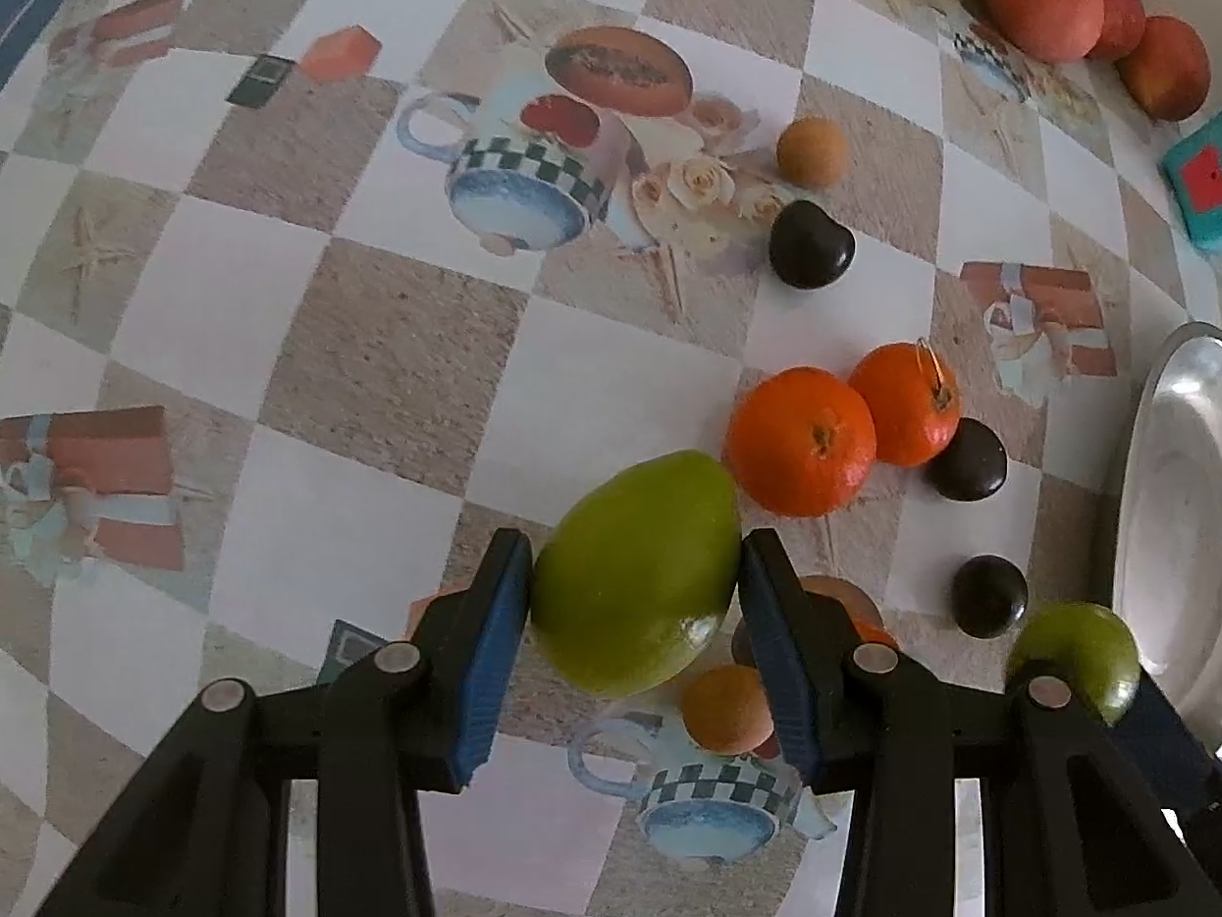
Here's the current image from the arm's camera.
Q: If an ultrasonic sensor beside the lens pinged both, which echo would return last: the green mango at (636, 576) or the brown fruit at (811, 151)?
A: the brown fruit
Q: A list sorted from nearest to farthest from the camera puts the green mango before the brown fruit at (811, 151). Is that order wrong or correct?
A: correct
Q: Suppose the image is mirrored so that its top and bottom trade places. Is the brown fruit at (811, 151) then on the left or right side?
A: right
